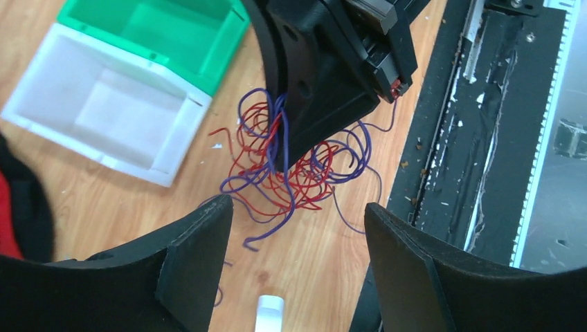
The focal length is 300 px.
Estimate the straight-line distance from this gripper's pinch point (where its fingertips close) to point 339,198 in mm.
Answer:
227

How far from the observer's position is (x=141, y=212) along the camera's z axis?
0.375 metres

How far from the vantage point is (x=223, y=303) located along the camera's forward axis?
356 mm

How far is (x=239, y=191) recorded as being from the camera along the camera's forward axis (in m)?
0.374

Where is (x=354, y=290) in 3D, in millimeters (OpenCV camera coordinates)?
(66, 145, 354)

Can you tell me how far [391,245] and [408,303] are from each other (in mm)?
21

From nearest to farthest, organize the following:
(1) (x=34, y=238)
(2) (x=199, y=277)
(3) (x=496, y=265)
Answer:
(3) (x=496, y=265), (2) (x=199, y=277), (1) (x=34, y=238)

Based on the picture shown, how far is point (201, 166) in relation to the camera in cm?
38.1

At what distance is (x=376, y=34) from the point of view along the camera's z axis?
0.415 feet

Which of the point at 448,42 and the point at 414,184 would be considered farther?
the point at 448,42

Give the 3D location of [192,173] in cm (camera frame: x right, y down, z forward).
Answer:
(-13.6, 0.6, 38.0)

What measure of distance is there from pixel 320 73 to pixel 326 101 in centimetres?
3.2

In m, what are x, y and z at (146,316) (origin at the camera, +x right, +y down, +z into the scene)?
(-0.035, 0.034, 0.069)

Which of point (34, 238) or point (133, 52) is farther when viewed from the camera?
point (34, 238)

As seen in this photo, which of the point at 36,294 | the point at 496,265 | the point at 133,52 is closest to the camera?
the point at 36,294

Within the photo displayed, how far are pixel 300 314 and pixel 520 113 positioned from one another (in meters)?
0.370

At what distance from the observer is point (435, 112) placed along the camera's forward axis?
0.386 meters

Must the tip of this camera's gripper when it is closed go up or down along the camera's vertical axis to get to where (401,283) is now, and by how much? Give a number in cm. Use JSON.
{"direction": "down", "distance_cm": 1.8}

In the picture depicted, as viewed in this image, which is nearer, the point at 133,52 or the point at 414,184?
the point at 133,52

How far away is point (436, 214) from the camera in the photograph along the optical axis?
1.193 feet

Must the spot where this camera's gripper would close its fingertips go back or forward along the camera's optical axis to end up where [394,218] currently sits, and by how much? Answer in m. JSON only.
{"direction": "back", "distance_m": 0.033}

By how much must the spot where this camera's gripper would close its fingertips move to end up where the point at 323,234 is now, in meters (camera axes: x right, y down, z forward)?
(0.031, 0.061, 0.215)

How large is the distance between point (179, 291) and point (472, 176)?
0.377 meters

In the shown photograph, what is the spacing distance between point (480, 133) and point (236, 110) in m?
0.313

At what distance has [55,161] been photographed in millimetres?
388

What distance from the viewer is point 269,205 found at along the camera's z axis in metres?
0.372
